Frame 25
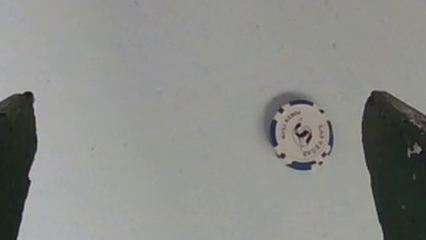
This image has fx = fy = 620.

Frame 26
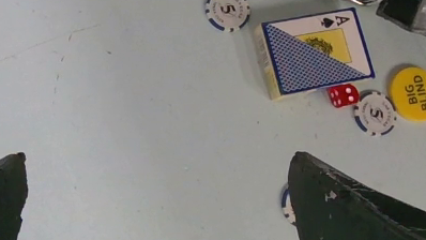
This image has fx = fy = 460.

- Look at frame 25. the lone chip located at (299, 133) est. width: 3.8 cm
